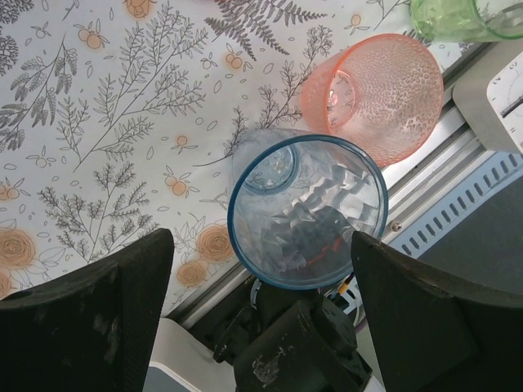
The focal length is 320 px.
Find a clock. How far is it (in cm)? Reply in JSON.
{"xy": [487, 94], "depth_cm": 26.0}
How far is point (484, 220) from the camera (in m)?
0.349
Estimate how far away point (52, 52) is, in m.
0.239
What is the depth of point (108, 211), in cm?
28.3
